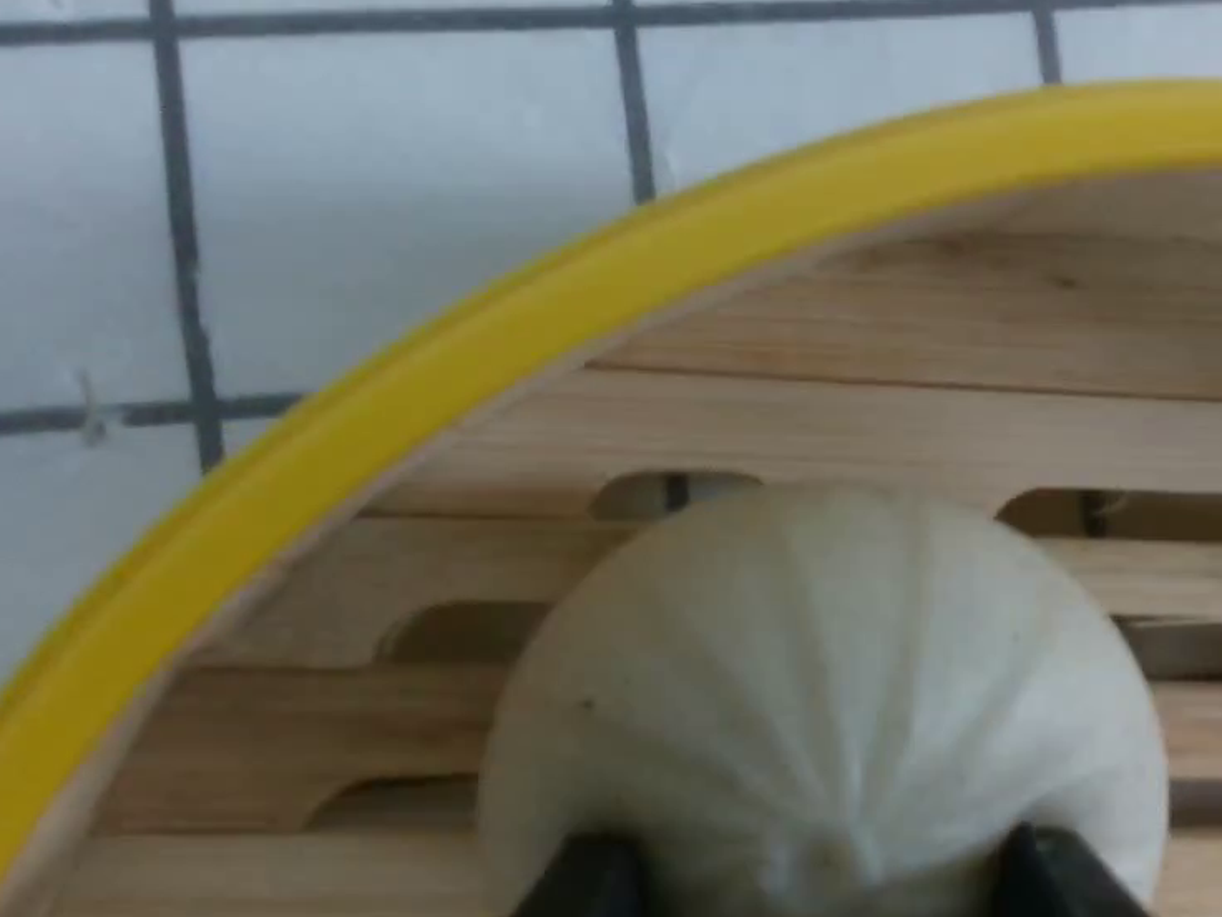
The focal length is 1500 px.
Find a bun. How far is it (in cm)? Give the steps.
Position in the image: (826, 671)
Opposite edges: (477, 810), (1168, 810)
Size in pixels = 1168 - 477 = 691 px
Real size: about 5.5 cm
Distance = focal length * real size / size in pixels = 1500 * 5.5 / 691 = 11.9 cm
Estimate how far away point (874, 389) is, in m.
0.148
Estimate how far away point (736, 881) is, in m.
0.107
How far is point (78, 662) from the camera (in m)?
0.108
